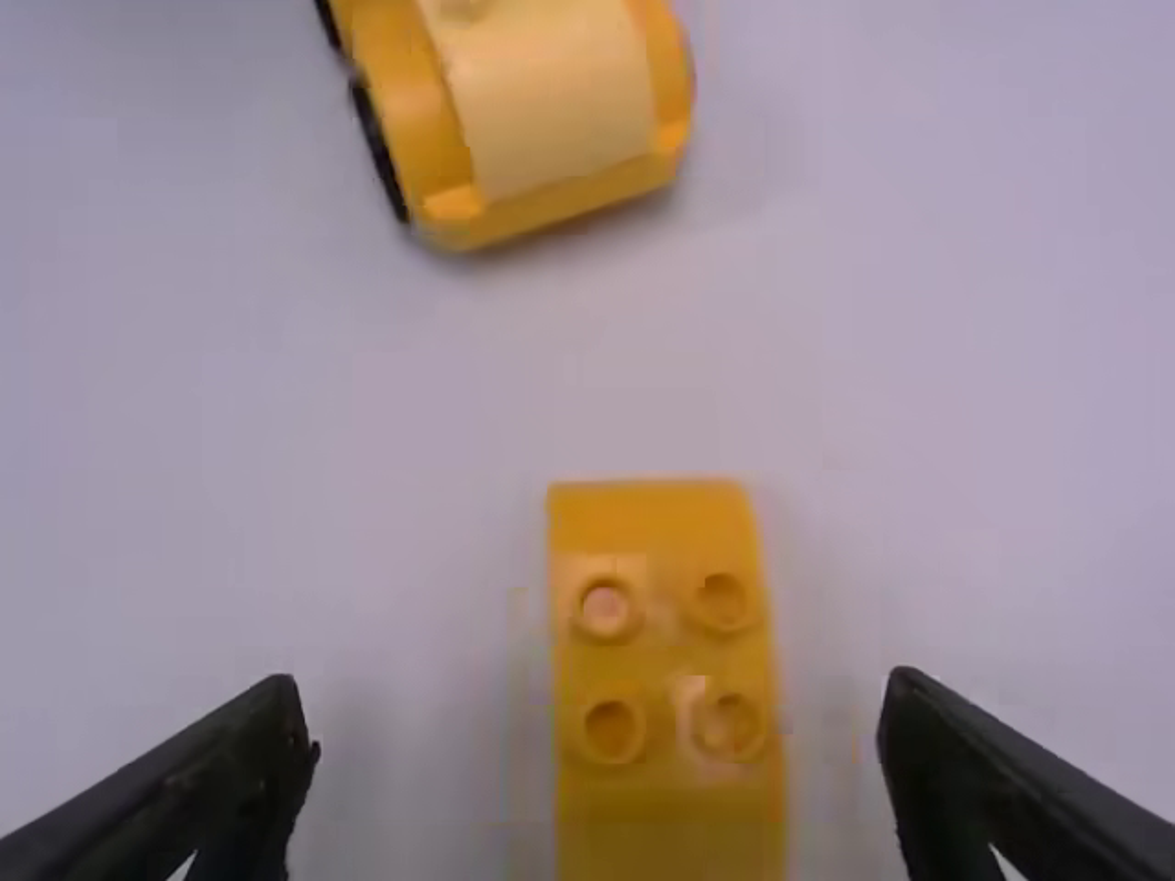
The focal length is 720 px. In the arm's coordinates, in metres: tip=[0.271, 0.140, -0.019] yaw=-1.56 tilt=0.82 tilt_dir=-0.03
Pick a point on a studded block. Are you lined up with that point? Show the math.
Studded block: at (667, 661)
Where the gripper would land if lowered straight down: (594, 712)
Error right in the image ≈ 0.009 m
Error up in the image ≈ 0.006 m
Image right, in the arm's axes = (cos(yaw), sin(yaw)) = (cos(-1.56), sin(-1.56)) = (0.011, -1.000)
Image up, in the arm's axes = (-sin(yaw), cos(yaw)) = (1.000, 0.011)
Move = error right × image right + error up × image up = 0.009 × (0.011, -1.000) + 0.006 × (1.000, 0.011) = (0.006, -0.009) m
Target = tip + move = (0.271, 0.140) + (0.006, -0.009) = (0.277, 0.131) m
Length of the move = √(0.006² + (-0.009)²) = 0.011 m
Lined up (within 0.02 m)? 0.011 < 0.02, so yes
